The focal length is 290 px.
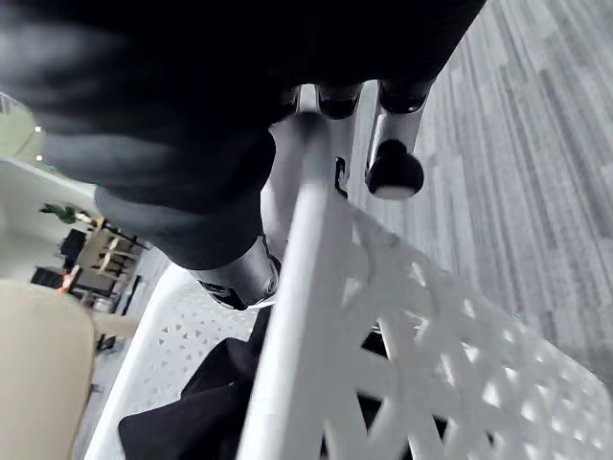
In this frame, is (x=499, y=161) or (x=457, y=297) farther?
(x=499, y=161)

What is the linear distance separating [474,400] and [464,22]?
10.2 cm

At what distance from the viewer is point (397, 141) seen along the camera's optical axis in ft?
0.386

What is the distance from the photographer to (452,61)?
0.899 m

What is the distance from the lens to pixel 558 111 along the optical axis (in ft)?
2.033

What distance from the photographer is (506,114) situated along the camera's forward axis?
727mm

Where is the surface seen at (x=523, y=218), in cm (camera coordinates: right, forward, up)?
(45.7, 58.8, 4.4)

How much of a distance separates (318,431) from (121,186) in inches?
2.23

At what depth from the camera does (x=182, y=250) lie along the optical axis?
0.070 m

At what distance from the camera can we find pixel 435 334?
86mm

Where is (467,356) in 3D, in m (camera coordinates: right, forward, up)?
(0.054, 0.092, -0.037)

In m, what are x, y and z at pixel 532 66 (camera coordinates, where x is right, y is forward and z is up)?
(0.590, 0.724, 0.440)

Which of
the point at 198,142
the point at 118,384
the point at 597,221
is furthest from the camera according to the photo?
the point at 597,221

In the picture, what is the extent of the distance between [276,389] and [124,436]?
9.3cm

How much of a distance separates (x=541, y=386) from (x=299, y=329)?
0.123 m

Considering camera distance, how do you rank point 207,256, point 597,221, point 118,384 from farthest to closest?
point 597,221
point 118,384
point 207,256

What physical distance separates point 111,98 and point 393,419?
0.266ft

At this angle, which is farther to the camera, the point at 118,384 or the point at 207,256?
the point at 118,384

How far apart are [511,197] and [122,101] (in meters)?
0.768

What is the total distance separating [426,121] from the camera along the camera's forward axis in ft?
2.911

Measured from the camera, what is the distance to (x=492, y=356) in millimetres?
101

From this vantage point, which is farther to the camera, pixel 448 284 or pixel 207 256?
pixel 448 284

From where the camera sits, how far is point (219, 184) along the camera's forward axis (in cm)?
5.6
